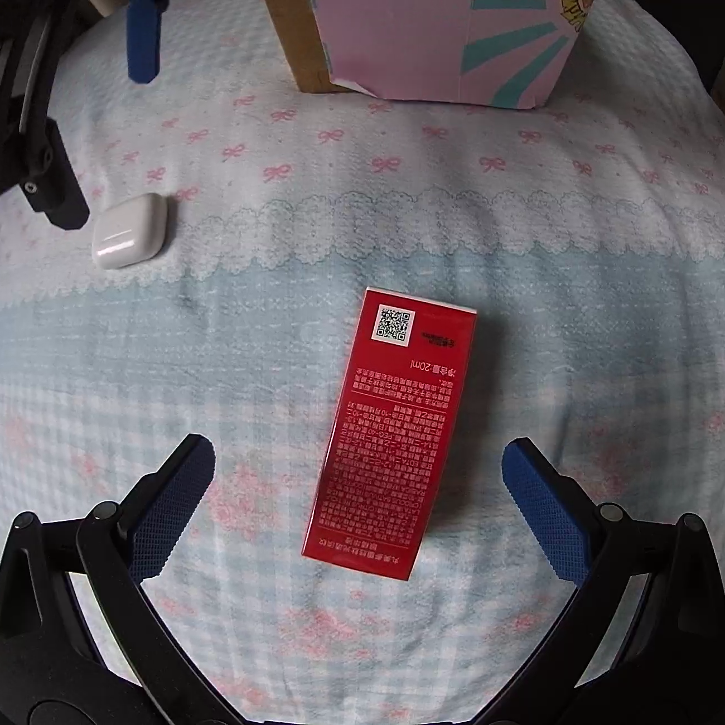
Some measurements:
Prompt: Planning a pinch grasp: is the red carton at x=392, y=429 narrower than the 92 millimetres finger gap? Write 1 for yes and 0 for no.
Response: 1

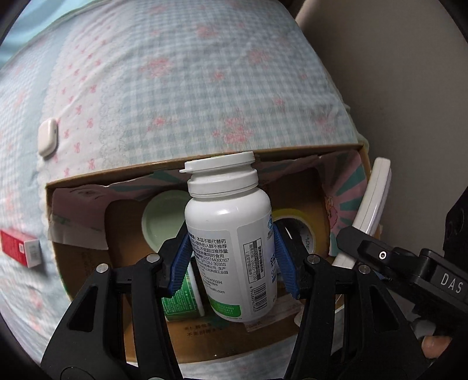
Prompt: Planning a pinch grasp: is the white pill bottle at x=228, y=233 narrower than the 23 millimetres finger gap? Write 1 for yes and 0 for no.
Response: 0

